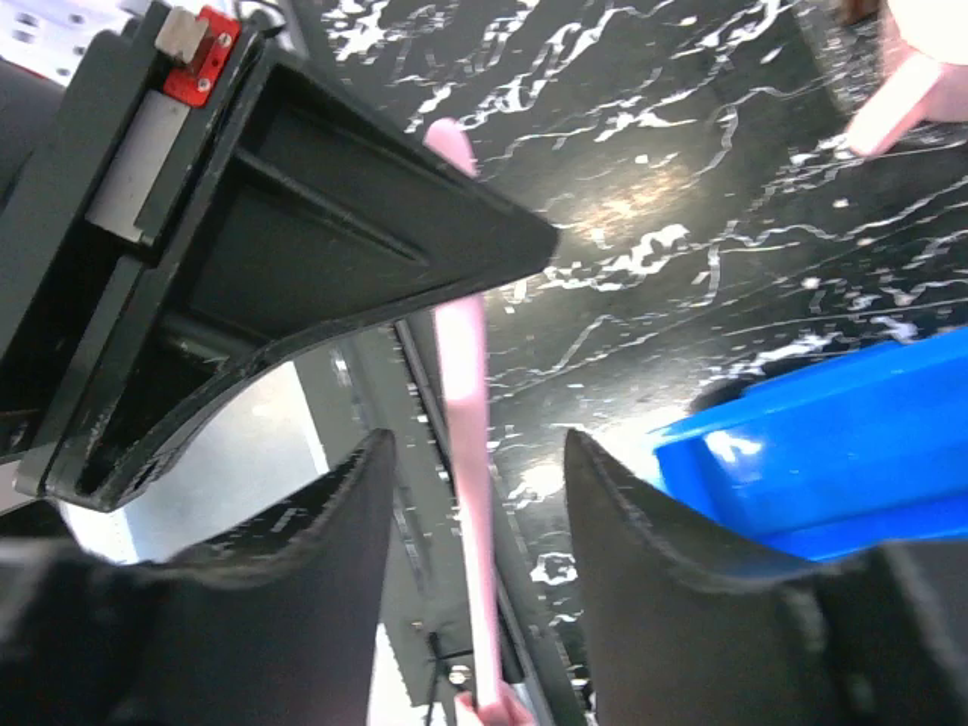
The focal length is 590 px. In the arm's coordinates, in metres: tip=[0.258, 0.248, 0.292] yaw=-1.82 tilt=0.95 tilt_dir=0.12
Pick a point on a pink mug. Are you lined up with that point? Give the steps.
Pink mug: at (923, 31)
Spot straight below the gripper: (674, 392)
Offset right in the image ≈ 0.118 m
Offset up in the image ≈ 0.153 m
Image right, in the arm's axes = (cos(yaw), sin(yaw)) = (cos(-1.82), sin(-1.82)) = (-0.247, -0.969)
Image up, in the arm's axes = (-sin(yaw), cos(yaw)) = (0.969, -0.247)
Move = offset right × image right + offset up × image up = 0.118 × (-0.247, -0.969) + 0.153 × (0.969, -0.247) = (0.119, -0.152) m
New position = tip + move = (0.258, 0.248) + (0.119, -0.152) = (0.377, 0.096) m
Distance to move = √(0.119² + (-0.152)²) = 0.193 m
Lined up (within 0.02 m)? 0.193 ≥ 0.02, so no
